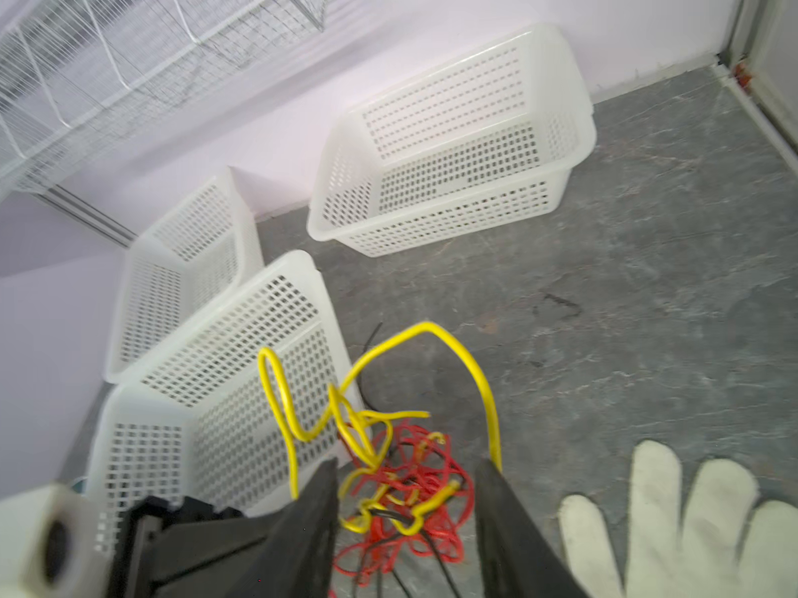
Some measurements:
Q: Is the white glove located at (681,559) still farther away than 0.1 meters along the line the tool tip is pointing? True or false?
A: False
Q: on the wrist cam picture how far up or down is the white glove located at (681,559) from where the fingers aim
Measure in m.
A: down: 0.182
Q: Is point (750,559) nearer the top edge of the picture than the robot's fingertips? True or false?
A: False
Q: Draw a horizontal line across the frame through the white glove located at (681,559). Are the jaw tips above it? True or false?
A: True
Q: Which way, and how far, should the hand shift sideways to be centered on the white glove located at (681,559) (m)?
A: right: 0.198
